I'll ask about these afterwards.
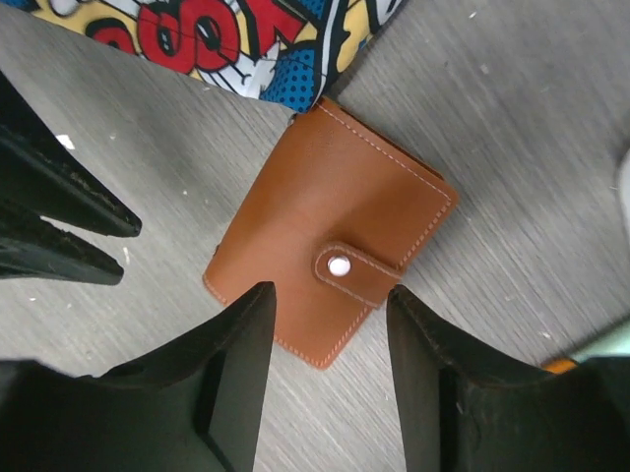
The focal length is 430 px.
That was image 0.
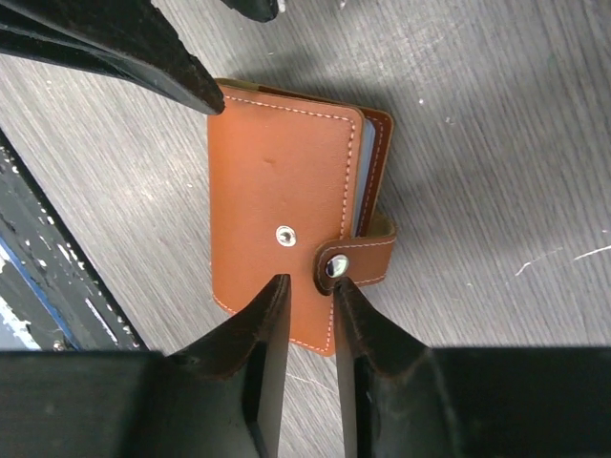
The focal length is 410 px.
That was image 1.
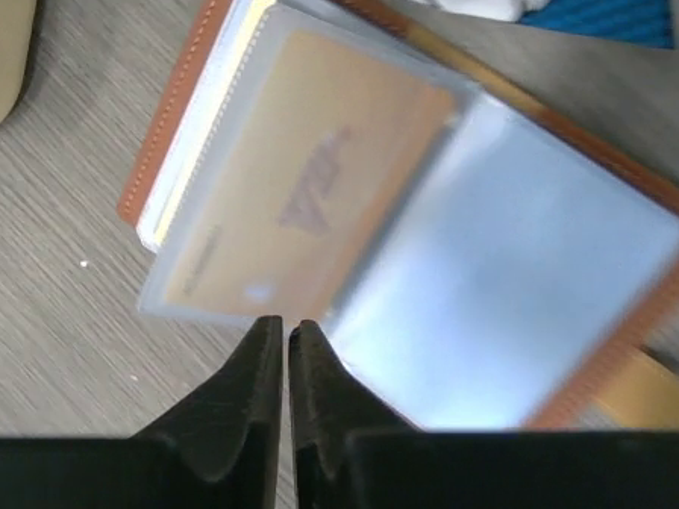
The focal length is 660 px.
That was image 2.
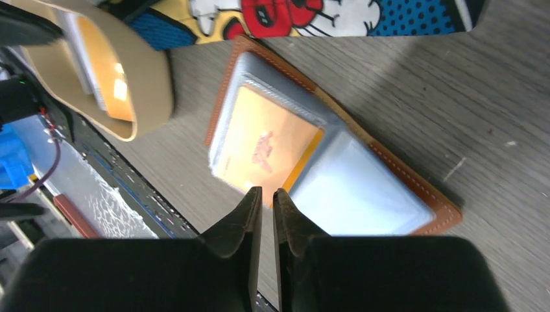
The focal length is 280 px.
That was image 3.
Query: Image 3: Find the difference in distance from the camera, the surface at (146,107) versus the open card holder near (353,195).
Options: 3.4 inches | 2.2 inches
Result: 2.2 inches
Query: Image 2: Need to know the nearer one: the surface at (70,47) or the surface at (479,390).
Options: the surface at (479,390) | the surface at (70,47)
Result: the surface at (479,390)
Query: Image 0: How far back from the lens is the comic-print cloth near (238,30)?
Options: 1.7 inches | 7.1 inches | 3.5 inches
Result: 7.1 inches
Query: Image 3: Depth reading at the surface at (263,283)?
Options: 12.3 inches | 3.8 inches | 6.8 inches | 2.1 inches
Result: 12.3 inches
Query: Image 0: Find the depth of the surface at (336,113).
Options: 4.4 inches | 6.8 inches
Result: 6.8 inches
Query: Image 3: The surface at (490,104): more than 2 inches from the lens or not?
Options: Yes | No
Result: Yes
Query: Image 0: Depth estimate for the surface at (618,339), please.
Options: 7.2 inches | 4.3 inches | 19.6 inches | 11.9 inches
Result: 7.2 inches
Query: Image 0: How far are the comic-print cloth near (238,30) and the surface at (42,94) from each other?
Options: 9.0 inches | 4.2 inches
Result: 4.2 inches
